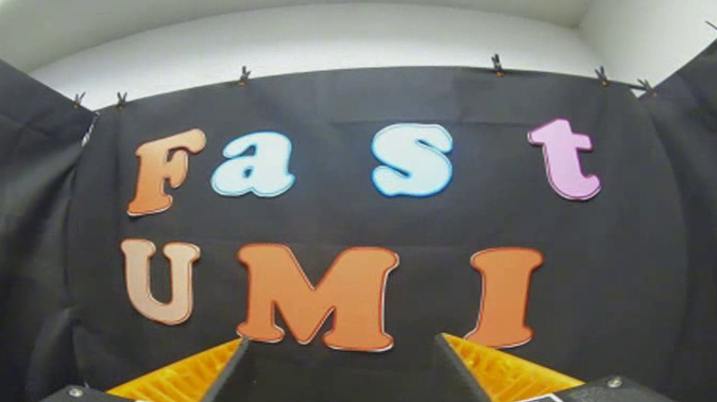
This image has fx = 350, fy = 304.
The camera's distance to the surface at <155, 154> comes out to 861 mm.
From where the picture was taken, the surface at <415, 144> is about 787 mm away.
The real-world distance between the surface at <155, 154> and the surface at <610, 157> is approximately 1245 mm.
